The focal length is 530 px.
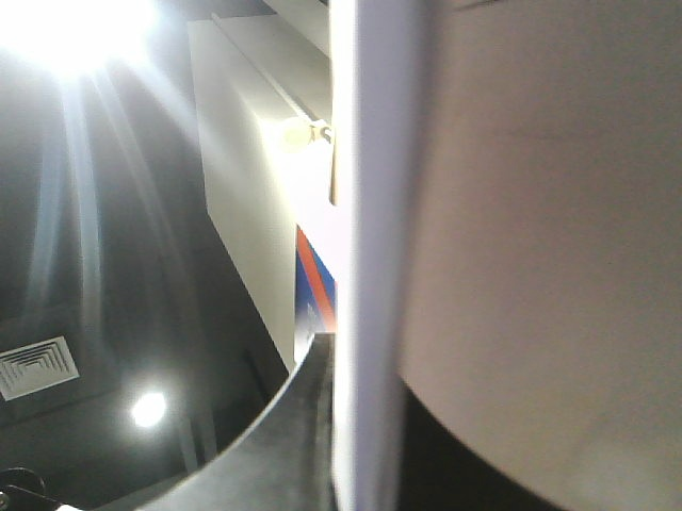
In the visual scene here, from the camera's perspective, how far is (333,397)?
88 millimetres

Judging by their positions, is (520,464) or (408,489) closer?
(408,489)

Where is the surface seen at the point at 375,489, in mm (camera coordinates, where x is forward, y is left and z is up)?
(67, -4, -32)

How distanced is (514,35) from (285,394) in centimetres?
26.7

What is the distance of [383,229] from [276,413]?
0.110 feet

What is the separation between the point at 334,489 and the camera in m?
0.075

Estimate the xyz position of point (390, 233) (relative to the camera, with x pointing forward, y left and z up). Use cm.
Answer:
(9.2, -0.9, 0.1)

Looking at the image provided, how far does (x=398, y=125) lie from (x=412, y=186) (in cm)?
21.1

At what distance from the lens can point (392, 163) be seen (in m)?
0.072

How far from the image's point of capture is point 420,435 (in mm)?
76

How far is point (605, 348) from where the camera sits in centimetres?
28.2

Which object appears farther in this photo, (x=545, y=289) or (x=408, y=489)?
(x=545, y=289)

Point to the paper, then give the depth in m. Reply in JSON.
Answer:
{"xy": [369, 267], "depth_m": 0.064}

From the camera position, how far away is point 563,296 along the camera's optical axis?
0.293 meters

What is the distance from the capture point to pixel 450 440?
0.248 ft

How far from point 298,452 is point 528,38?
27.2cm

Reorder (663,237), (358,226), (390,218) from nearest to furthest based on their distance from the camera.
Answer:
(358,226)
(390,218)
(663,237)

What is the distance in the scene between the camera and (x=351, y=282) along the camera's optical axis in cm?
6.4
